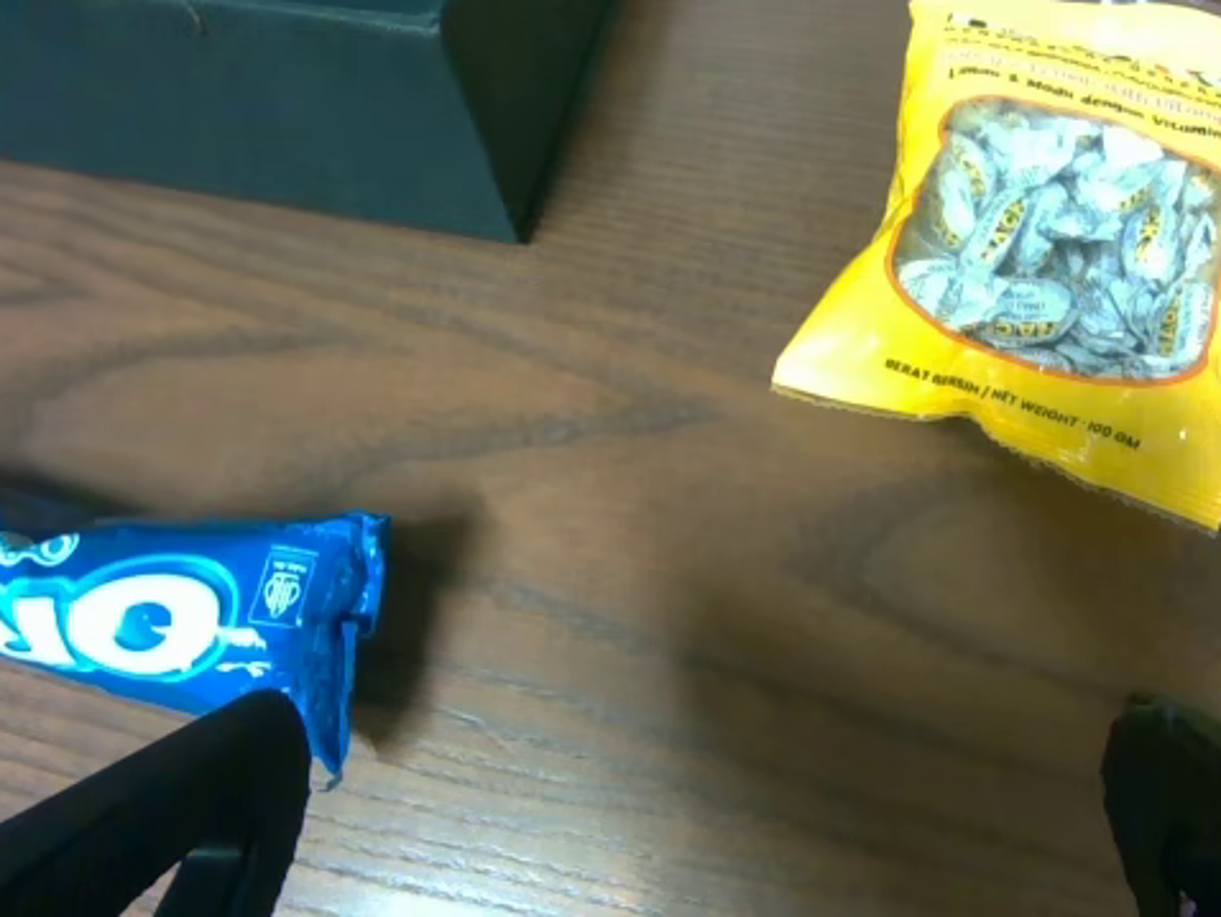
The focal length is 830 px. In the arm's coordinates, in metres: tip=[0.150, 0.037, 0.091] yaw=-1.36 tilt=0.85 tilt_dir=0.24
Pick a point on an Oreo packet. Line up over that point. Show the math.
Oreo packet: pixel (187, 614)
Where the gripper would land: (717, 789)
Gap right in the image ≈ -0.107 m
Gap up in the image ≈ 0.031 m
Image right, in the arm's axes = (cos(yaw), sin(yaw)) = (cos(-1.36), sin(-1.36)) = (0.209, -0.978)
Image up, in the arm's axes = (-sin(yaw), cos(yaw)) = (0.978, 0.209)
Move = gap right × image right + gap up × image up = -0.107 × (0.209, -0.978) + 0.031 × (0.978, 0.209) = (0.008, 0.111) m
New position = tip + move = (0.150, 0.037) + (0.008, 0.111) = (0.158, 0.148) m
Length of the move = √(0.008² + 0.111²) = 0.111 m
Lined up before the move (within 0.02 m)? 0.111 ≥ 0.02, so no
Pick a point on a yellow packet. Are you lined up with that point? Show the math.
Yellow packet: pixel (1023, 312)
Where the gripper would land: (717, 789)
Gap right in the image ≈ 0.075 m
Gap up in the image ≈ 0.107 m
Image right, in the arm's axes = (cos(yaw), sin(yaw)) = (cos(-1.36), sin(-1.36)) = (0.209, -0.978)
Image up, in the arm's axes = (-sin(yaw), cos(yaw)) = (0.978, 0.209)
Move = gap right × image right + gap up × image up = 0.075 × (0.209, -0.978) + 0.107 × (0.978, 0.209) = (0.120, -0.051) m
New position = tip + move = (0.150, 0.037) + (0.120, -0.051) = (0.270, -0.014) m
Length of the move = √(0.120² + (-0.051)²) = 0.130 m
Lined up (within 0.02 m)? 0.130 ≥ 0.02, so no
